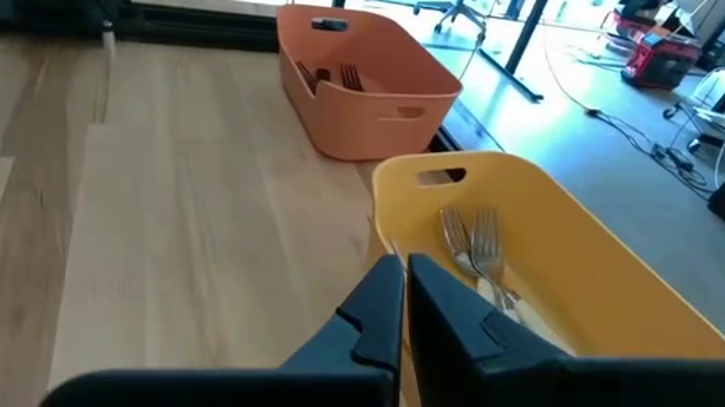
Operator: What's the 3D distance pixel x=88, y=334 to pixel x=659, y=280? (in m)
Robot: About 0.328 metres.
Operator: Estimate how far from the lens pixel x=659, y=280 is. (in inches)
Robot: I'd estimate 10.5 inches.
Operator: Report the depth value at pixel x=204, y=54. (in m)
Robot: Close to 0.523 metres.
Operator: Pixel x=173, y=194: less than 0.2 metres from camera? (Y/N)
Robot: N
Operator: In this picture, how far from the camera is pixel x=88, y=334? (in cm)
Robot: The depth is 24.2 centimetres.
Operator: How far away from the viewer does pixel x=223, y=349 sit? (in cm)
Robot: Somewhere near 25.4 centimetres.
